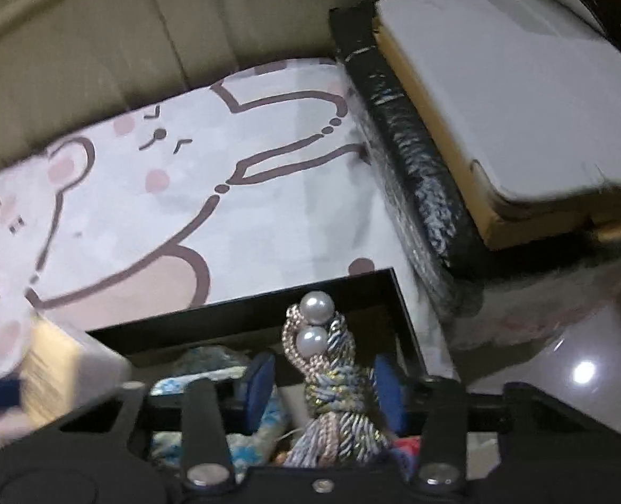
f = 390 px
farthest of the surface at (574, 220) and the surface at (35, 232) = the surface at (35, 232)
the surface at (456, 268) depth value = 19.5 centimeters
depth of the surface at (458, 232) = 19.9 centimeters
depth to the surface at (82, 4) = 28.3 centimeters
